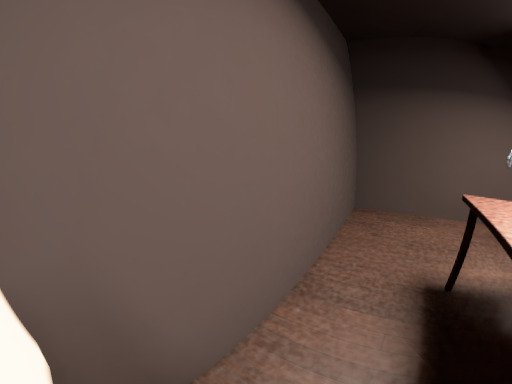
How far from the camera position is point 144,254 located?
510mm

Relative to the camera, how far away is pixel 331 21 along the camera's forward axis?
5.696 feet

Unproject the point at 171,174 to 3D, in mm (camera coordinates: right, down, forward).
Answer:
(-251, -52, 565)

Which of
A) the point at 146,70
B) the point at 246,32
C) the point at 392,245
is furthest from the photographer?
the point at 392,245

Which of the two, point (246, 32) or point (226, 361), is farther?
point (226, 361)

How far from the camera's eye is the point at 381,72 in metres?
2.16

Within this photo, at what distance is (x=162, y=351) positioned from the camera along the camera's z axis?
543mm

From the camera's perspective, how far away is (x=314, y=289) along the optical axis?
132.9 cm

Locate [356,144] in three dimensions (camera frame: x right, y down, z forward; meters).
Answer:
(1.499, -0.709, 2.711)

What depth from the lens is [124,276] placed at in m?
0.46

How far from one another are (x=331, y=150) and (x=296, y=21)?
113.1 cm

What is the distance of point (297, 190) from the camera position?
122.4cm

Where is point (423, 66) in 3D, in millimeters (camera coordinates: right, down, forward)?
(2322, -1740, 1728)

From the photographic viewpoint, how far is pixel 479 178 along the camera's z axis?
1.56 m

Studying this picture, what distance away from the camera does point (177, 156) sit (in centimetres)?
57.4

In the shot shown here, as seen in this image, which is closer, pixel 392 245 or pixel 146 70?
pixel 146 70

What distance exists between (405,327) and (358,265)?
2.479 feet

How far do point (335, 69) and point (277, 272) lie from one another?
2023mm

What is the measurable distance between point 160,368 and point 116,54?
1.08 m

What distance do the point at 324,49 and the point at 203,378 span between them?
2.58 meters

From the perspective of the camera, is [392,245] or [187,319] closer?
[187,319]

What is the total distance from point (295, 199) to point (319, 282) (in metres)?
0.72

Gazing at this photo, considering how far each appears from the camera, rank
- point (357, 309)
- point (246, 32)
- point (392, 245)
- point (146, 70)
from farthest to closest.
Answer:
point (392, 245)
point (357, 309)
point (246, 32)
point (146, 70)
